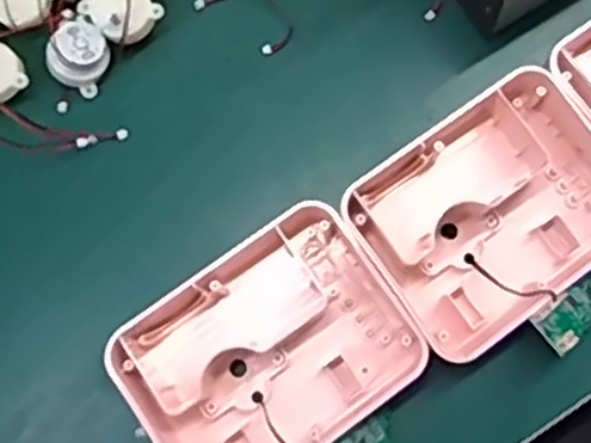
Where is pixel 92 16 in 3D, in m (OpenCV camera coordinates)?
(-0.109, -0.111, 0.438)

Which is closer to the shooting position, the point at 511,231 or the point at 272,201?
the point at 511,231

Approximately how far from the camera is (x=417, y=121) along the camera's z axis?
0.452 metres

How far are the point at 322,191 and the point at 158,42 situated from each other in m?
0.125

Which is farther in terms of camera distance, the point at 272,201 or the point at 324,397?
the point at 272,201

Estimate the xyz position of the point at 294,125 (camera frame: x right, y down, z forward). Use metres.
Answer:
(-0.001, -0.054, 0.456)

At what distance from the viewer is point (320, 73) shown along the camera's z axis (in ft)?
1.487

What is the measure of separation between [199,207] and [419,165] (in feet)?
0.417

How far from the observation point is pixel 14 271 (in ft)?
1.450

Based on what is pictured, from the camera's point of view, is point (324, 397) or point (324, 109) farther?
point (324, 109)

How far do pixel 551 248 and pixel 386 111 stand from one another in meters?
0.119

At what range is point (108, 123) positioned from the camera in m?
0.449

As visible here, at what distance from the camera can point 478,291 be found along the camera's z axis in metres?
0.409

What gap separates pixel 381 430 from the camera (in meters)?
0.409

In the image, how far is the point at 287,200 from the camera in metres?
0.460

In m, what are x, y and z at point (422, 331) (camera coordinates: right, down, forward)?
(0.059, 0.051, 0.382)

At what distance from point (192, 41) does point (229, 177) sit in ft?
0.260

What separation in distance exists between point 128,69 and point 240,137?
7.2 centimetres

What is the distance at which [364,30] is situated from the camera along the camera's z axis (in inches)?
17.65

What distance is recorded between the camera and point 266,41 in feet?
1.477

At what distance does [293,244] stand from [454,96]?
0.123 meters
